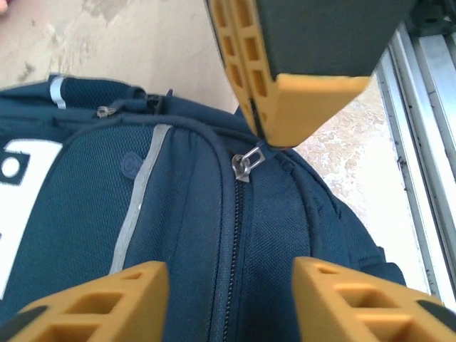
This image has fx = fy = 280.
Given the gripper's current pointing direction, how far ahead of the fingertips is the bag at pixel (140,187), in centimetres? 5.2 centimetres
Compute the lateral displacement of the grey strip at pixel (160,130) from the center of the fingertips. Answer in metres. Left: 0.035 metres
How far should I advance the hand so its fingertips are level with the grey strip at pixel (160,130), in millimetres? 70 millimetres
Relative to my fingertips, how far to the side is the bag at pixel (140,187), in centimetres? Left: 4.4 centimetres
